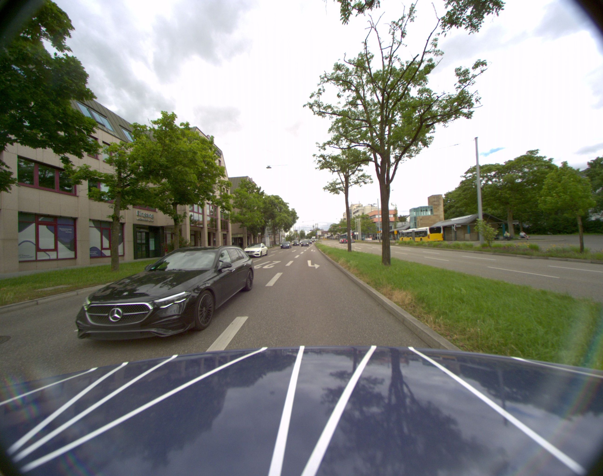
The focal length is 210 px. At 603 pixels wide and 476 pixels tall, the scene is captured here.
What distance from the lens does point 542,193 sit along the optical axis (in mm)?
13919

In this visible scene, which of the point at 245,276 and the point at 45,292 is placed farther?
the point at 45,292

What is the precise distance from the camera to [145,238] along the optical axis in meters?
23.0

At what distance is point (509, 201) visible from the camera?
103 feet

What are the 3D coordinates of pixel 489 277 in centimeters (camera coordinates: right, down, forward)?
(722, 145, 818)

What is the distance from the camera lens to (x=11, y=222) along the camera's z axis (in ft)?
39.0

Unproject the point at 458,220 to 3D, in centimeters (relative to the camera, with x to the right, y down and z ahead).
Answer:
(3134, -401, 4249)

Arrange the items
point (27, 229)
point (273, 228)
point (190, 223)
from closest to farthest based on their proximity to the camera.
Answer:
point (27, 229) < point (190, 223) < point (273, 228)

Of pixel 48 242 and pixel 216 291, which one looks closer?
pixel 216 291

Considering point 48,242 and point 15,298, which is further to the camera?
point 48,242

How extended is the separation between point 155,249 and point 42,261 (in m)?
9.36

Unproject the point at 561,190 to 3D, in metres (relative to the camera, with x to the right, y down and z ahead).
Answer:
(15.69, -2.99, 12.82)

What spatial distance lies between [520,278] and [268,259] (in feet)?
50.8

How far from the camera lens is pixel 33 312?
5.59 meters

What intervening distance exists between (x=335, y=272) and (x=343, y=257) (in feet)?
15.0

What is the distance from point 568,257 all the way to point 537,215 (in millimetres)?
51791

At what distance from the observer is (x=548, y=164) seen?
27.0 m

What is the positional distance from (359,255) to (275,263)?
654 centimetres

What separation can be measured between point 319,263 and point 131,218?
18.0m

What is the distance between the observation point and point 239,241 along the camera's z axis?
45433mm

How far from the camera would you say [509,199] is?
1252 inches

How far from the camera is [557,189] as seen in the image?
13329 millimetres

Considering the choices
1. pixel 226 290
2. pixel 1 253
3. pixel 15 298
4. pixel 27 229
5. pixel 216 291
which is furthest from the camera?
pixel 27 229
